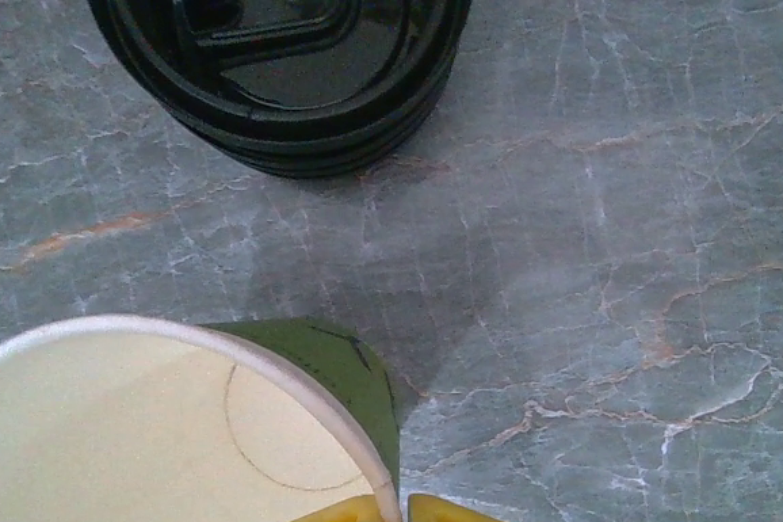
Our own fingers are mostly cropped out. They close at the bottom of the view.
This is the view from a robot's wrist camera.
The approach depth from the fingertips to the black lid is about 91 millimetres.
The sideways correction needed to align the end effector with the black lid is 27 millimetres left.
The straight-line distance between the gripper tips and the lidless green cup is 77 millimetres.
In the gripper frame, the vertical correction needed to align with the black lid is 67 millimetres up.
